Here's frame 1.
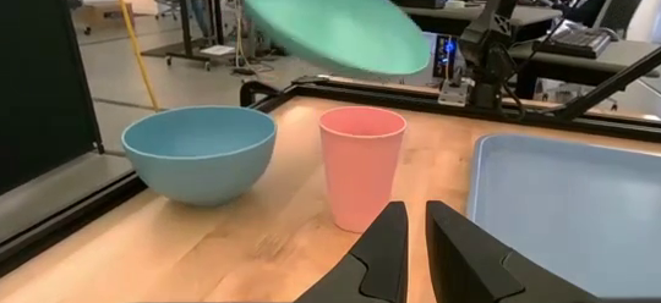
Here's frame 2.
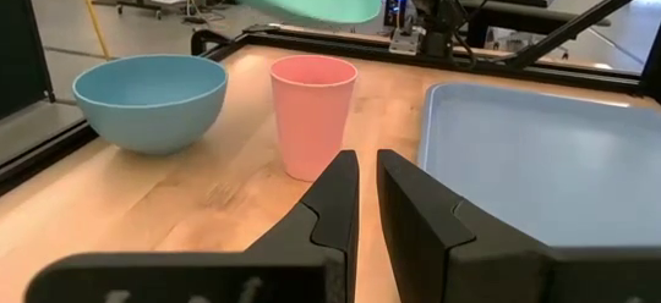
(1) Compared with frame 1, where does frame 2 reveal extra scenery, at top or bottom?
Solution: Bottom.
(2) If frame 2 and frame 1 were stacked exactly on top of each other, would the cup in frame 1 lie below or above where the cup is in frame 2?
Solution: Below.
